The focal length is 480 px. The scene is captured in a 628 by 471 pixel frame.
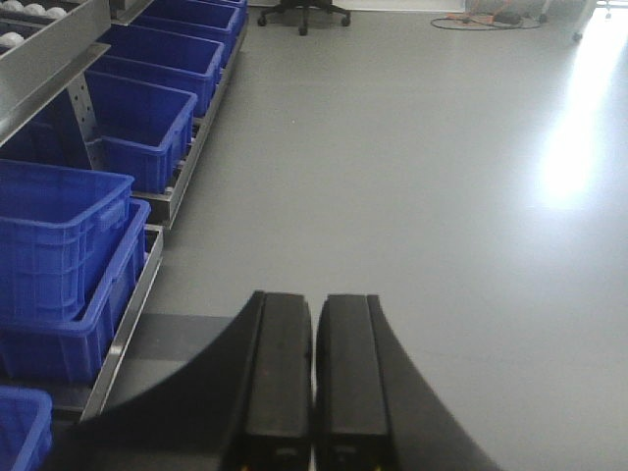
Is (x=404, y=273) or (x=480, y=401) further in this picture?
(x=404, y=273)

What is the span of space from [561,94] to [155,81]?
194.8 cm

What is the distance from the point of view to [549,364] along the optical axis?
1.192 meters

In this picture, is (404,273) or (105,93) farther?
(105,93)

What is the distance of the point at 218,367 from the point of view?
0.293ft

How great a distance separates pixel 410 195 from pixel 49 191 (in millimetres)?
1143

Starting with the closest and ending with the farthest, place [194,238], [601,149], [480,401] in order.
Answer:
[480,401], [194,238], [601,149]

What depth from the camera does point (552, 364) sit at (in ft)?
3.912

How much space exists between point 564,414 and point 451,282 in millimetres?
430

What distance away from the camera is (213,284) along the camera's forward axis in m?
1.484

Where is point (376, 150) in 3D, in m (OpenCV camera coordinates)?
(0.305, -0.261, 1.995)

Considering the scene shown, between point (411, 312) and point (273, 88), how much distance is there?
1728 mm

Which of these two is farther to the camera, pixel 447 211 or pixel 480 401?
pixel 447 211

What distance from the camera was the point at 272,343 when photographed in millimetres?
99

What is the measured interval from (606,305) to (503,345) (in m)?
0.383

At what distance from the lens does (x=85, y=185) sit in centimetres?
124.1

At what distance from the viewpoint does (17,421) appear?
30.94 inches

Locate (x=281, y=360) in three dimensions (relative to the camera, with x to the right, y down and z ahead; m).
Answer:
(-0.004, 0.028, 0.094)

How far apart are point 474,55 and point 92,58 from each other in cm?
250.7

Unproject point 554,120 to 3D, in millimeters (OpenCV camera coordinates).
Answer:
(1146, -426, 2218)

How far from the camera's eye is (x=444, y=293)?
1.379 meters

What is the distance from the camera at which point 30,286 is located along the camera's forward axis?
95.4cm

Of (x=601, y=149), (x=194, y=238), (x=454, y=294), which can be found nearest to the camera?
(x=454, y=294)
